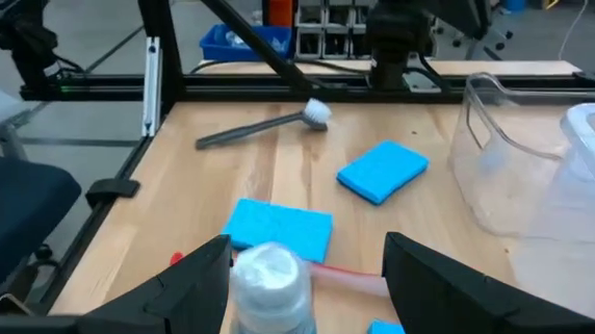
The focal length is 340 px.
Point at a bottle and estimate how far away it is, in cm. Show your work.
Position in the image: (274, 327)
Opposite edges: (236, 309), (311, 309)
Size in pixels = 311 - 236 = 75 px
Physical size ≈ 2.9 cm
Depth = focal length · physical size / size in pixels = 340 · 2.9 / 75 = 13.1 cm
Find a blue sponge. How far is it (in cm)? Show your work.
Position in the image: (262, 223)
Opposite edges: (229, 221), (329, 239)
Size in pixels = √((329 - 229)² + (239 - 221)²) = 102 px
Physical size ≈ 10.3 cm
Depth = focal length · physical size / size in pixels = 340 · 10.3 / 102 = 34.3 cm
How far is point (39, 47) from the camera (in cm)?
55.0
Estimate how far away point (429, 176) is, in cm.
41.4
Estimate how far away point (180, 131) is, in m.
0.509
